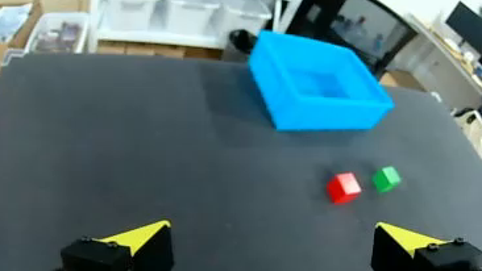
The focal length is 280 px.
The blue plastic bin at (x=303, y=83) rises 2.8 in from the table.
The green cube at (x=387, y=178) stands 1.1 in high.
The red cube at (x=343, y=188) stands 1.1 in high.
